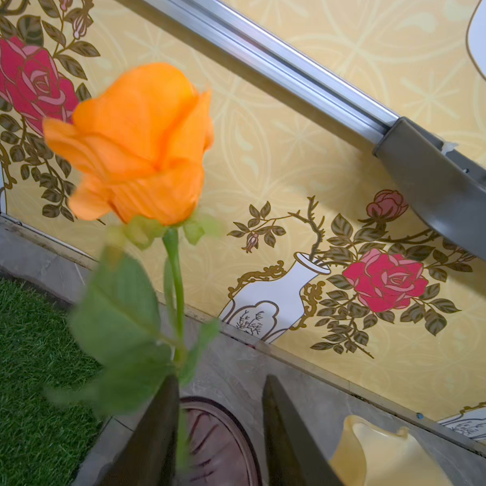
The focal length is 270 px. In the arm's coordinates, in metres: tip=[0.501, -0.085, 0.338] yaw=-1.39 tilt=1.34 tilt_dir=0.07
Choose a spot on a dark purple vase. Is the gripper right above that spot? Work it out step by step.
Dark purple vase: at (217, 441)
Going straight down, the gripper lands: below the image
Offset right in the image: about 0.059 m
Offset up in the image: about 0.019 m
Image right, in the arm's axes = (cos(yaw), sin(yaw)) = (cos(-1.39), sin(-1.39)) = (0.180, -0.984)
Image up, in the arm's axes = (-sin(yaw), cos(yaw)) = (0.984, 0.180)
Move = offset right * image right + offset up * image up = 0.059 * (0.180, -0.984) + 0.019 * (0.984, 0.180) = (0.029, -0.055) m
Goal = tip + move = (0.501, -0.085) + (0.029, -0.055) = (0.530, -0.140) m
Distance to move = sqrt(0.029^2 + (-0.055)^2) = 0.062 m
Lined up (within 0.02 m)? 0.062 >= 0.02, so no
